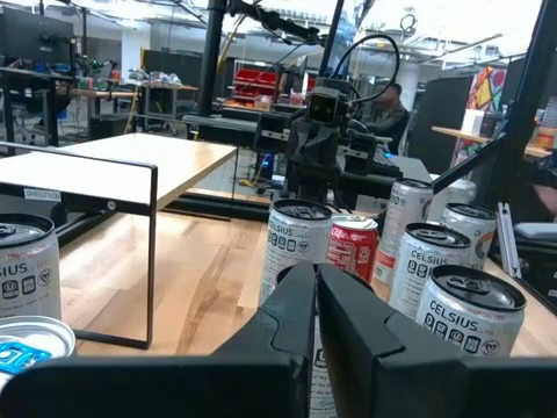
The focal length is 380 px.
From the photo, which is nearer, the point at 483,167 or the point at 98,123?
the point at 483,167

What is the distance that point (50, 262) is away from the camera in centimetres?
22.1

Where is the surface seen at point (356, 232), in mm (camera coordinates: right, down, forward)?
(85, 26, 407)

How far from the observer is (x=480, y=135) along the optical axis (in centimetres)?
292.0

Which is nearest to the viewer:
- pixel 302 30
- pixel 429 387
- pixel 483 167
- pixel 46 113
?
pixel 429 387

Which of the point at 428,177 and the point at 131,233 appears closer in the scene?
the point at 131,233

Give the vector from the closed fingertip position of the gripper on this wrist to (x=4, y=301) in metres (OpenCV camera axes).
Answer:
(-0.159, 0.030, 0.092)

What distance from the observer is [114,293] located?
1.471 feet

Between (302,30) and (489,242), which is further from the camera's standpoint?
(302,30)

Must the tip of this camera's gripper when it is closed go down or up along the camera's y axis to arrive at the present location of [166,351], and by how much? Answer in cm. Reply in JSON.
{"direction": "down", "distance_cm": 11.7}

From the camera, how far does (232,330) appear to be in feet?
1.338

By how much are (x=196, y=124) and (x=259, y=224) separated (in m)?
0.572

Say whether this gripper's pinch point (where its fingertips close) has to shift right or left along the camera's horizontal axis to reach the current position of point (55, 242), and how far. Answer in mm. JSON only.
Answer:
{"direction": "left", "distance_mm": 146}

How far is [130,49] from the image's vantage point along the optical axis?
4.832 m

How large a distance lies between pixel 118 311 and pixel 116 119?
4.308 metres

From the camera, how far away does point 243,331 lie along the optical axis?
0.214 ft

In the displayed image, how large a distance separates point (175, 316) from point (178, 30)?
201.42 inches

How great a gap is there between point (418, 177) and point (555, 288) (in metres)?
0.460

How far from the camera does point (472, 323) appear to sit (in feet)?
0.675

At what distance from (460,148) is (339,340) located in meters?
3.719

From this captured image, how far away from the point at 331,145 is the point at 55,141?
4500 mm

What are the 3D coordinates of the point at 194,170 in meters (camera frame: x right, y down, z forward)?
(-0.106, -0.049, 0.474)

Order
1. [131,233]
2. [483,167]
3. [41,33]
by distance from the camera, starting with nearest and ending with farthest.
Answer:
[131,233] < [483,167] < [41,33]

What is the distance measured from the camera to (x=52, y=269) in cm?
22.5

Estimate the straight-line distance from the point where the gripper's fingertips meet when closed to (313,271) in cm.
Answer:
1.2

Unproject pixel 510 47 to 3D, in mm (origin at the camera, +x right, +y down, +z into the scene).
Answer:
(2726, -1906, 4377)

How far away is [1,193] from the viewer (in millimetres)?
327
